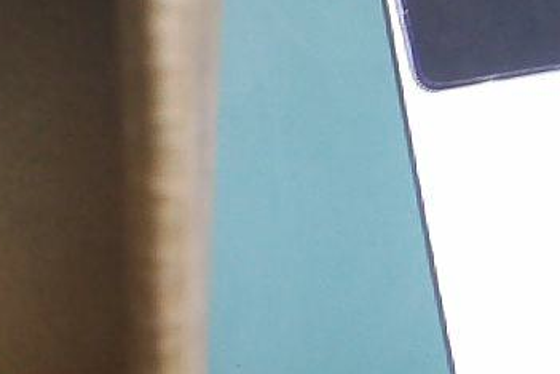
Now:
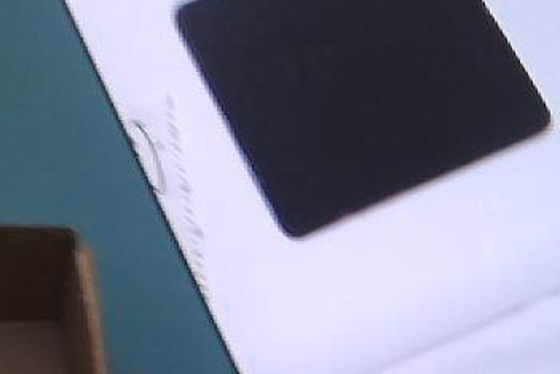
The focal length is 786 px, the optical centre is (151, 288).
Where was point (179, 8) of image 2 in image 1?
out of view
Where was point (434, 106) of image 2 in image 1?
out of view
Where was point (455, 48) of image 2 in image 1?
out of view
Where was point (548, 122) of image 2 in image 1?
out of view
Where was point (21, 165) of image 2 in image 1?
out of view
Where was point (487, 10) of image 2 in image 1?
out of view
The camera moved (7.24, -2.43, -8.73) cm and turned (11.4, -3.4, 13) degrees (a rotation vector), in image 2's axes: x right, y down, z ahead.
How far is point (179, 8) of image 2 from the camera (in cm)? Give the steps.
Same point in image 1: out of view, so can't triangulate
Depth ≈ 45.7 cm
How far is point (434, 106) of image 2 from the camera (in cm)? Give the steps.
Same point in image 1: out of view, so can't triangulate
Depth ≈ 46.5 cm
